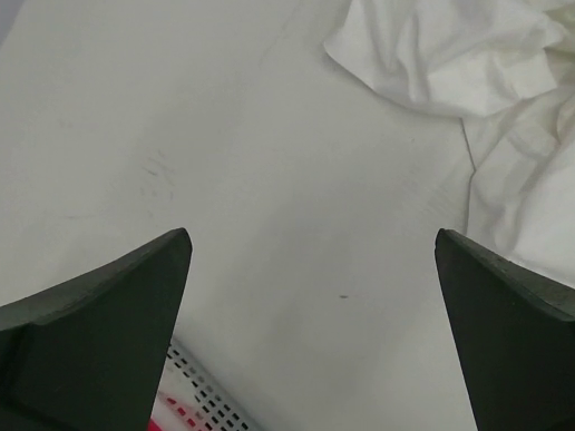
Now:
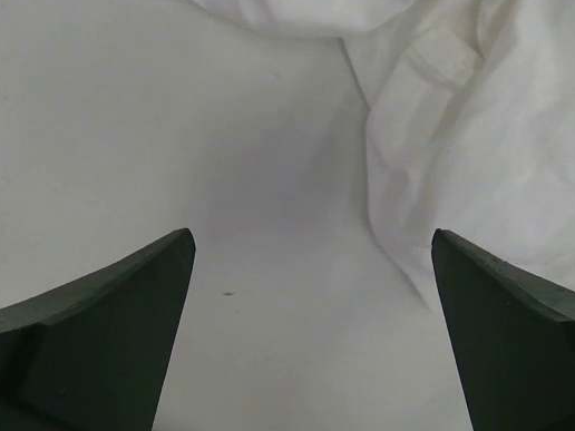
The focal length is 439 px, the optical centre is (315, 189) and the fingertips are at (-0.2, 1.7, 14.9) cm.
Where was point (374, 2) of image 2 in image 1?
[493, 99]
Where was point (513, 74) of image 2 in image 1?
out of view
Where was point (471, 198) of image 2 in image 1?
[547, 229]
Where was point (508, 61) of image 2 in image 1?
out of view
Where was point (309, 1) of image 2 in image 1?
[454, 93]
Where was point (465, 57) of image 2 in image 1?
[548, 139]
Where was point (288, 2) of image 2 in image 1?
[442, 91]
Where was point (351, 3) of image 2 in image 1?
[479, 98]
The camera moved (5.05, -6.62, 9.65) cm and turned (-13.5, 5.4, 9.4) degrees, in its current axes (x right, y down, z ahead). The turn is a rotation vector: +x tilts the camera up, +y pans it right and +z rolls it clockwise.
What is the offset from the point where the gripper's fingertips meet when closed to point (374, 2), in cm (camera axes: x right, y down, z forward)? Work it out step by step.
Same point in image 1: (493, 99)
Lens distortion: small
With the camera's turn undone = (493, 99) rotated by (13.5, -5.4, -9.4) degrees = (433, -38)
Disparity in x = 433 − 374 = 59 px
Pixels from centre = 433 − 315 = 118 px
Depth = (focal length × move right − pixels from centre × move ahead) ÷ disparity = (439 × 5.05 − 118 × 9.65) ÷ 59 = (2216.95 − 1138.7) ÷ 59 = 1078.25 ÷ 59 = 18.3 cm
Right of the camera = (x − centre x) × depth ÷ focal length = (374 − 315) × 18.3 ÷ 439 = 2.5 cm
Down from the camera = (y − centre y) × depth ÷ focal length = (2 − 189) × 18.3 ÷ 439 = -7.8 cm
Offset = (right, down, depth) − fingertips = (2.5, -7.8, 18.3) − (-0.2, 1.7, 14.9) = (2.7, -9.5, 3.4) cm
Would the fingertips close on that exact spot? no
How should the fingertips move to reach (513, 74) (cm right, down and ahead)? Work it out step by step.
Same point in image 1: out of view, so can't triangulate
Estimated depth ≈ 16.5 cm
Right of the camera = (x − centre x) × depth ÷ focal length = (513 − 315) × 16.5 ÷ 439 = 7.4 cm
Down from the camera = (y − centre y) × depth ÷ focal length = (74 − 189) × 16.5 ÷ 439 = -4.3 cm
Offset = (right, down, depth) − fingertips = (7.4, -4.3, 16.5) − (-0.2, 1.7, 14.9) = (7.6, -6.0, 1.6) cm
Would the fingertips close on that exact spot? no
